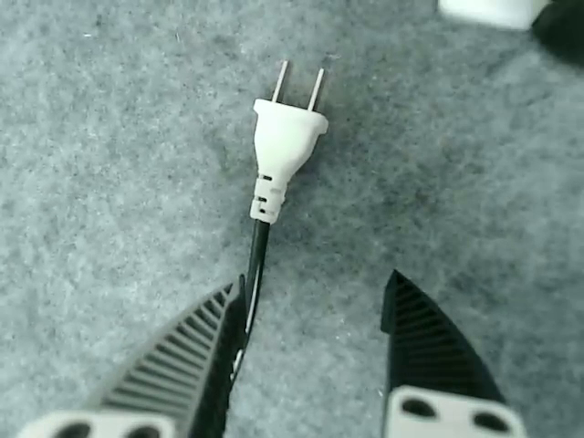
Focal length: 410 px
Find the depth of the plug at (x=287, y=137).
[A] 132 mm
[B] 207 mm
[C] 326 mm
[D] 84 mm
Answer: [A]
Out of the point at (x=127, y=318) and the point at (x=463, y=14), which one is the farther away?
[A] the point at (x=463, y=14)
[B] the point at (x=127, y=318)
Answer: [B]
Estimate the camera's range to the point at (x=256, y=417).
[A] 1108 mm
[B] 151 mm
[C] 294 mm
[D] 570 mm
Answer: [B]
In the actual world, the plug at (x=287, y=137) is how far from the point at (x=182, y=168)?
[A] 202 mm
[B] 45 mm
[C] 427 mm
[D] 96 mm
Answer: [B]
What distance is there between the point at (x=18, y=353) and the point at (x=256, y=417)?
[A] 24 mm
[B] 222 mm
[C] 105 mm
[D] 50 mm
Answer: [C]
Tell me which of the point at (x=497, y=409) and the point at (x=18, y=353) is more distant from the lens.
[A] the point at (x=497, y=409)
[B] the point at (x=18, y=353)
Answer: [B]
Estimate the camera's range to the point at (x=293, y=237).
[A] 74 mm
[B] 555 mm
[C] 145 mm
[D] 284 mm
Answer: [C]
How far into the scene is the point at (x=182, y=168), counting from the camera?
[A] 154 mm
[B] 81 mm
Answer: [A]
